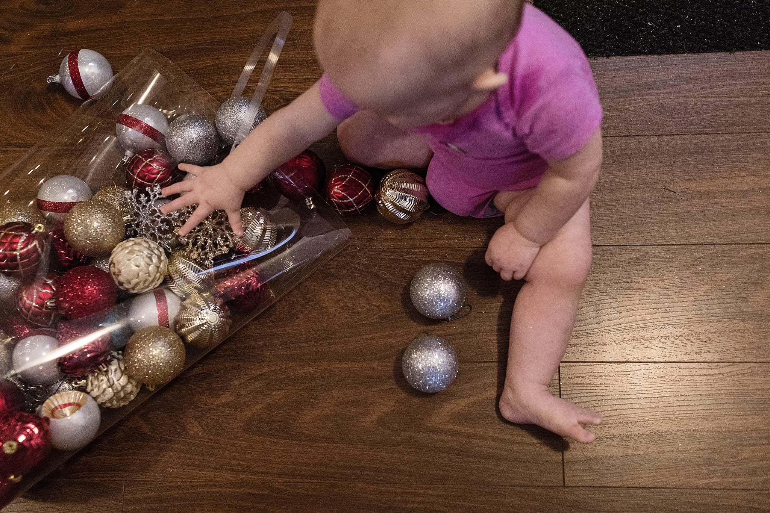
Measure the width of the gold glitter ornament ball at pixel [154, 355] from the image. Around 2.3 inches across.
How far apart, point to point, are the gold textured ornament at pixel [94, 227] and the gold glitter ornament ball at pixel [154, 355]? Estimated: 5.3 inches.
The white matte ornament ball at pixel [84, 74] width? It measures about 2.3 inches.
